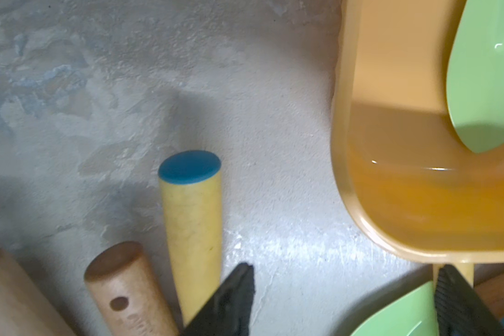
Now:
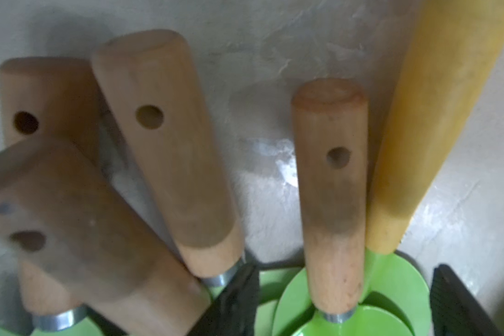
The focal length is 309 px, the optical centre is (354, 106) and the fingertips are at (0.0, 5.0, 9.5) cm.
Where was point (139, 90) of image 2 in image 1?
out of view
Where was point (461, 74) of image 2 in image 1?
[186, 233]
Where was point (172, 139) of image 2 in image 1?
out of view
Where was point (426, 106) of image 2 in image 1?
[176, 254]
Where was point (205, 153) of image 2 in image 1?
[29, 321]
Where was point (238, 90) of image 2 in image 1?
[72, 255]
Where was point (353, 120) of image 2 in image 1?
[122, 278]
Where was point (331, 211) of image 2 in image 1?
out of view
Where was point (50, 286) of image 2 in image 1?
out of view
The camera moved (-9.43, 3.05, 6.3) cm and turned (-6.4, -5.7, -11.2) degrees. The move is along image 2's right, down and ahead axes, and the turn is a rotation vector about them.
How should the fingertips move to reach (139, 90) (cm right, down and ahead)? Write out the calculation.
Same point in image 1: out of view, so can't triangulate
Estimated depth ~ 7.6 cm
Right of the camera = (x - centre x) * depth / focal length = (139 - 354) * 7.6 / 309 = -5.3 cm
Down from the camera = (y - centre y) * depth / focal length = (90 - 106) * 7.6 / 309 = -0.4 cm
Offset = (right, down, depth) - fingertips = (-5.3, -0.4, 7.6) - (0.0, 5.0, 9.5) = (-5.3, -5.4, -1.9) cm
Between the fingers? no
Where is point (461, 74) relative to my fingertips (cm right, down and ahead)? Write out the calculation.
Same point in image 1: (186, 233)
Lens distortion: small
Without the rotation = (186, 233) rotated by (6.4, 5.7, 11.2) degrees = (212, 160)
Disparity in x = 212 - 461 = -249 px
Pixels from centre = 212 - 354 = -142 px
Depth = (focal length * move right - pixels from centre * move ahead) / disparity = (309 * (-9.43) - (-142) * 6.3) / (-249) = (-2913.87 - (-894.6)) / (-249) = -2019.27 / (-249) = 8.1 cm
Right of the camera = (x - centre x) * depth / focal length = (461 - 354) * 8.1 / 309 = 2.8 cm
Down from the camera = (y - centre y) * depth / focal length = (74 - 106) * 8.1 / 309 = -0.8 cm
Offset = (right, down, depth) - fingertips = (2.8, -0.8, 8.1) - (0.0, 5.0, 9.5) = (2.8, -5.8, -1.4) cm
Between the fingers? no
